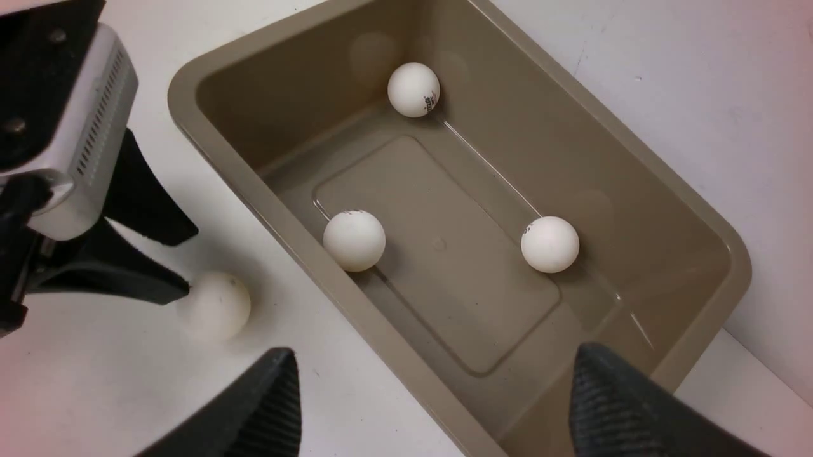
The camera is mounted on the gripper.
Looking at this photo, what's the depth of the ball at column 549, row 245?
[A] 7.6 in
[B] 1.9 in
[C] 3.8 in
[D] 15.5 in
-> D
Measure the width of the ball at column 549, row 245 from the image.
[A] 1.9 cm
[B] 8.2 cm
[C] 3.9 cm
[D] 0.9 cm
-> C
